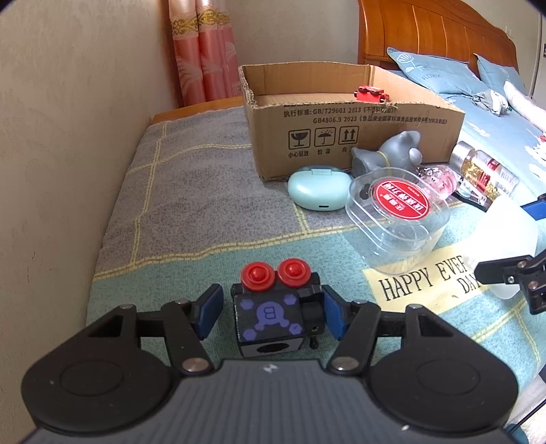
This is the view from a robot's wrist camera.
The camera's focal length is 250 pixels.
From where the camera sits, does the black cube toy at (269, 315) lie nearer than the spot at (259, 244)? (Y/N)
Answer: Y
How far away from the viewer does the mint case at (319, 191) sit?
Answer: 20.5 centimetres
What distance is the wall at (68, 136) from the camera at?
Answer: 16.3 centimetres
The cardboard box at (351, 136) closer than the spot at (419, 277)? (Y/N)
Answer: N
Quick one: depth of the spot at (285, 313)?
Answer: 12.1 centimetres
In this picture, how far from the camera is the spot at (124, 178)?
Answer: 28.1 centimetres
How far is the wall at (68, 136) from the mint case at (319, 191)?
Answer: 23.1 centimetres
How far is the spot at (335, 242) from where the picture was taken?
Answer: 19.3 centimetres
